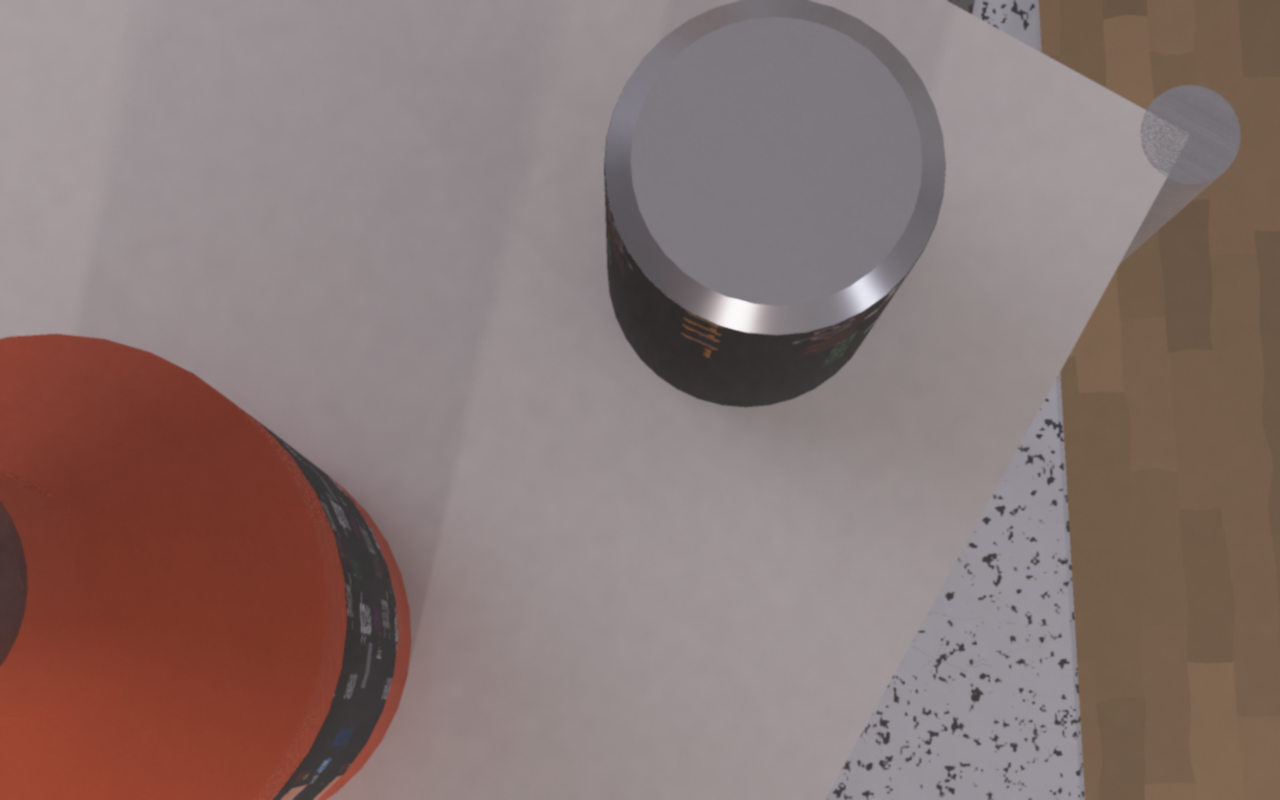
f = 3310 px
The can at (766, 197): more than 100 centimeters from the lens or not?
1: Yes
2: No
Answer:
2
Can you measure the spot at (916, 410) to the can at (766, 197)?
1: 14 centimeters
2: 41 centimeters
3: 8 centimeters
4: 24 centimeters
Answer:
1
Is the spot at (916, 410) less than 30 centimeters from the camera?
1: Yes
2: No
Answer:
2
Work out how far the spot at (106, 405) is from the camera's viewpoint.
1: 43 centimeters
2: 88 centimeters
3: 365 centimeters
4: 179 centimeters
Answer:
1
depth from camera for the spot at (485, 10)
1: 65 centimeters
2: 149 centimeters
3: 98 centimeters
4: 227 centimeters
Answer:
1
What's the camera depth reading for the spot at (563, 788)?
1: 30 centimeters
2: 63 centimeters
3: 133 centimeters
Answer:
2
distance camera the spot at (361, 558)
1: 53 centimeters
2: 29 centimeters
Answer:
1
